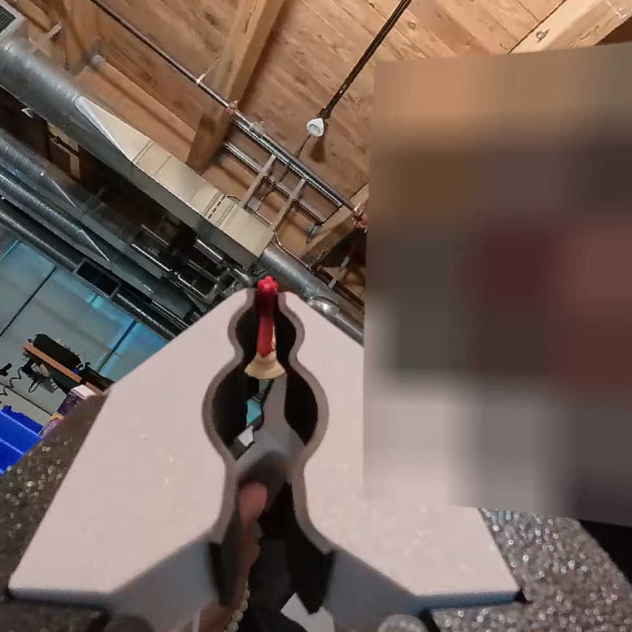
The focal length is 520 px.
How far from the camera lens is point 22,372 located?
2.857 metres

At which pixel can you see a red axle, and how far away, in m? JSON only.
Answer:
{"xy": [265, 324], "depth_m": 0.133}

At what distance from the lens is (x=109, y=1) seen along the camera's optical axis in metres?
3.754

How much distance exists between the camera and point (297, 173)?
4.323 metres

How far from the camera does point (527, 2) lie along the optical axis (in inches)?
103.74

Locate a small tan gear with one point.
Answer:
[263, 368]

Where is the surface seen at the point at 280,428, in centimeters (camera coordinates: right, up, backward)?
(-1.5, -4.4, -19.3)

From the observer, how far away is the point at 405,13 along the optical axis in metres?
2.942

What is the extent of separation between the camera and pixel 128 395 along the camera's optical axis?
0.305ft

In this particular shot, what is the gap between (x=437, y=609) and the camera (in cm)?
6.2

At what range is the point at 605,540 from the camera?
0.335 meters
